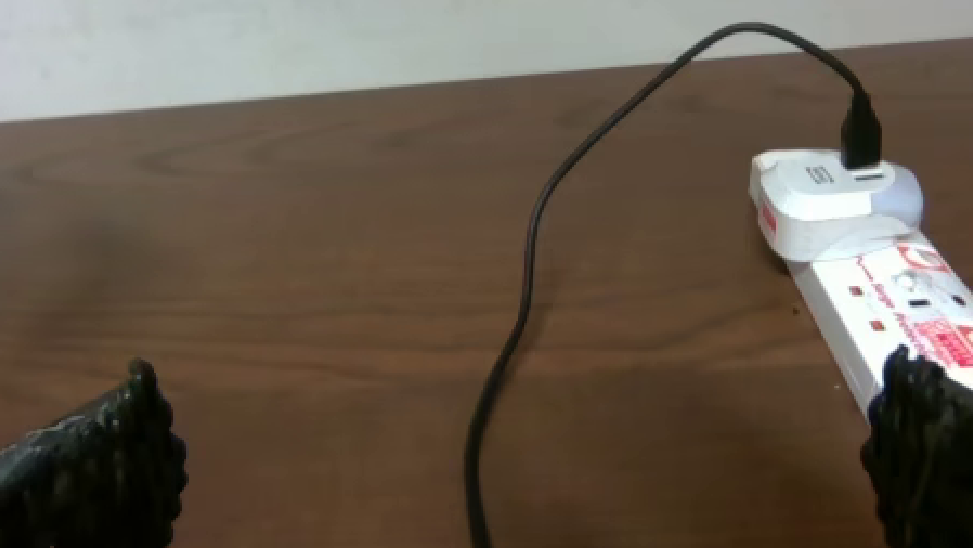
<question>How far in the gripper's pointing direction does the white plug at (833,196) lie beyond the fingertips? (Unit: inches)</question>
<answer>8.6 inches.</answer>
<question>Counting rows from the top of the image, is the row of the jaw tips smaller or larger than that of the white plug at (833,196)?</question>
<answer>Larger.</answer>
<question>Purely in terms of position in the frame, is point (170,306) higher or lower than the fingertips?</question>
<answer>Higher.</answer>
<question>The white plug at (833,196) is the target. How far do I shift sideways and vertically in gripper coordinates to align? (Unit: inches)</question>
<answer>Right 5.7 inches; down 2.5 inches.</answer>
